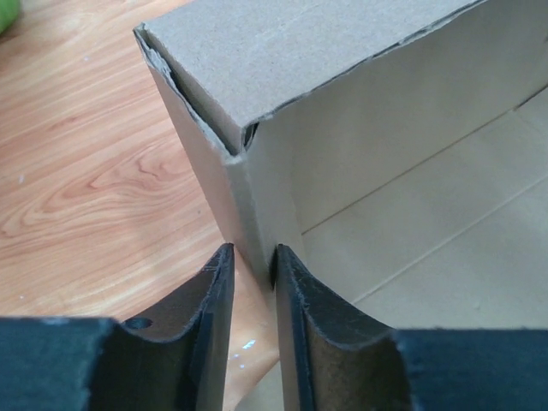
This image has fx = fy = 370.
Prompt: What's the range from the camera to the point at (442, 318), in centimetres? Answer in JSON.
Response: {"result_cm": 24.1}

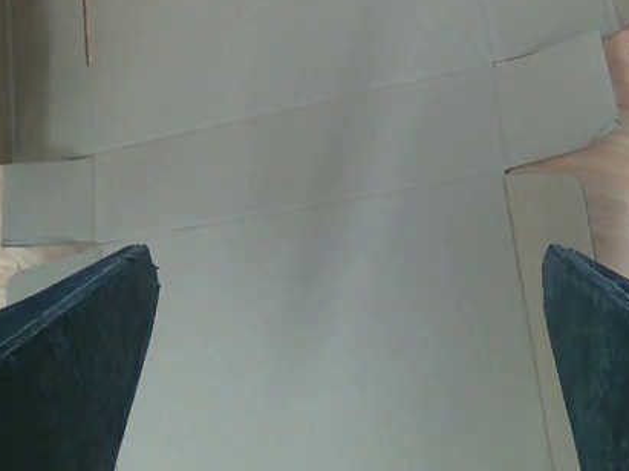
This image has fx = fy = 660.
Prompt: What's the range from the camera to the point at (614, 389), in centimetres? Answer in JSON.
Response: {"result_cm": 10.8}

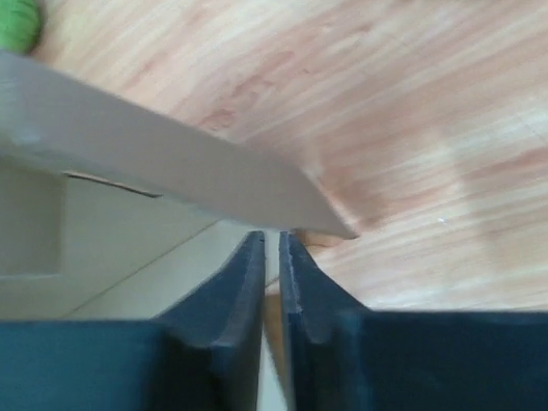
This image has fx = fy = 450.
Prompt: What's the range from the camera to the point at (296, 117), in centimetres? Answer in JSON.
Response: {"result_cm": 28.5}

